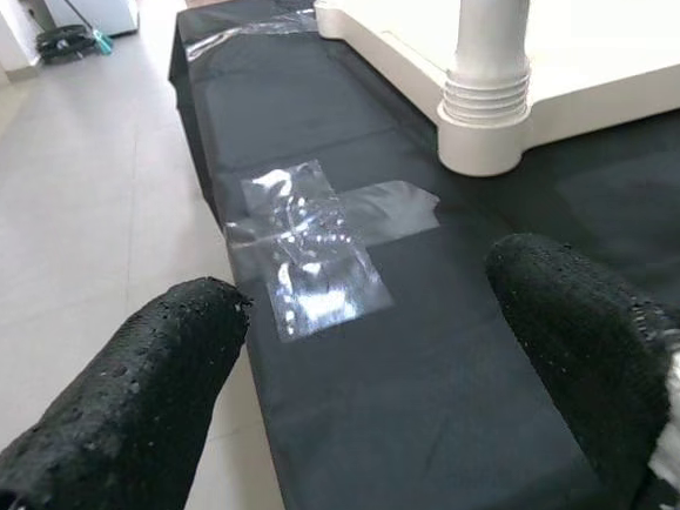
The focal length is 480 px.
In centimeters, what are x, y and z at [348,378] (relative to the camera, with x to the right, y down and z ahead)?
(0.4, 5.0, 19.4)

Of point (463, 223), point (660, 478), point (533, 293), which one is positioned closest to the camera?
point (660, 478)

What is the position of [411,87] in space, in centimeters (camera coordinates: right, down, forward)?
(5.8, -13.5, 38.0)

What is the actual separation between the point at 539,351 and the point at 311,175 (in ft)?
0.819

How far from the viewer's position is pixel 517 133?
27.5 centimetres

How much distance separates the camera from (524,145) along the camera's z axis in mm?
297

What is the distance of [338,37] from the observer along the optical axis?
52.0 centimetres

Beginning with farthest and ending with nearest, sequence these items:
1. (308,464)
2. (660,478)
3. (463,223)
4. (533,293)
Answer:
(463,223)
(308,464)
(533,293)
(660,478)

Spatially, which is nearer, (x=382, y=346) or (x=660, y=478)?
(x=660, y=478)

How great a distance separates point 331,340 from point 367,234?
0.075m

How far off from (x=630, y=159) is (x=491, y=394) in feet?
0.640

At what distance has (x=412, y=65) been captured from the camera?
370 millimetres

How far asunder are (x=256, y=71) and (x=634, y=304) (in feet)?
1.567

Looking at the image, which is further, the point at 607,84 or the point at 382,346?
the point at 607,84

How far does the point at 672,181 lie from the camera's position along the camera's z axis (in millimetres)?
264

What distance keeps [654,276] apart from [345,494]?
0.167m

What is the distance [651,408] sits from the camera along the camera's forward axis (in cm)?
6.0

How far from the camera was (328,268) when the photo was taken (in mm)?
248

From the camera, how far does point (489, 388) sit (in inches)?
7.15

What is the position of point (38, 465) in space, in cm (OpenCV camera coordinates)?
(-3.4, 2.4, 5.5)

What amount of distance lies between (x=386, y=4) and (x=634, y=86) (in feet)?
0.901

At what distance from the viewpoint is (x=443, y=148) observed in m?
0.304

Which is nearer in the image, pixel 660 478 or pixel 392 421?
pixel 660 478
